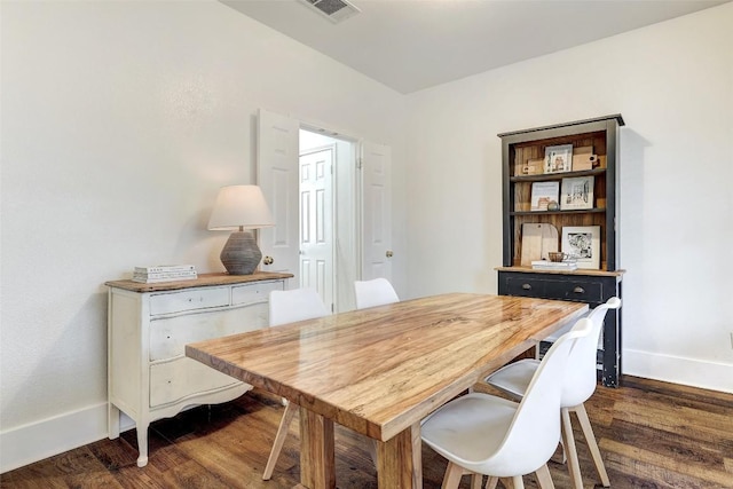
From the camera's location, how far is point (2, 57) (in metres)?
1.87

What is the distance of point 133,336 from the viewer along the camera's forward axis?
6.49ft

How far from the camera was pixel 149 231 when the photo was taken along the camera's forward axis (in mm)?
2375

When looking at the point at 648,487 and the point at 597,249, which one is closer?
the point at 648,487

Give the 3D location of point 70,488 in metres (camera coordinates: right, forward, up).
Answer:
(-1.28, 1.71, -1.05)

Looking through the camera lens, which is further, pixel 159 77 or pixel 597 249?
pixel 597 249

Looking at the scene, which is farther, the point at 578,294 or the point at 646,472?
the point at 578,294

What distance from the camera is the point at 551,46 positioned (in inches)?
131

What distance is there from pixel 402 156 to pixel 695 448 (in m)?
3.37

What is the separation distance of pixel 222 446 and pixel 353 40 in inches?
118

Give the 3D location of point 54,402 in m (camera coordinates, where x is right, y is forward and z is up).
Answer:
(-1.59, 2.02, -0.81)

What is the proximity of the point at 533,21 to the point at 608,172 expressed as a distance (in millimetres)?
1239

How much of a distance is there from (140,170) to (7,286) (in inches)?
34.0

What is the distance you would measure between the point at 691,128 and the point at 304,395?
3.39 metres

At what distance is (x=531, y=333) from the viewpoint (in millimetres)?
1446

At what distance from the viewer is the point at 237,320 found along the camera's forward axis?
233 cm

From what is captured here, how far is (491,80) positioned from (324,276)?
2567 mm

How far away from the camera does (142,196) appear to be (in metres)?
2.34

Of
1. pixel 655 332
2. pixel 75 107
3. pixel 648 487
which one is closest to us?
pixel 648 487

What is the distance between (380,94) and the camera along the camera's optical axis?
13.5 feet

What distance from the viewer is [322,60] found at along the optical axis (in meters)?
3.46

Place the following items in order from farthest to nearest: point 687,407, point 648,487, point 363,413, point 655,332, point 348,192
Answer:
point 348,192
point 655,332
point 687,407
point 648,487
point 363,413

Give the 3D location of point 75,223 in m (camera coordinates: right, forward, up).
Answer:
(-1.53, 2.09, 0.11)
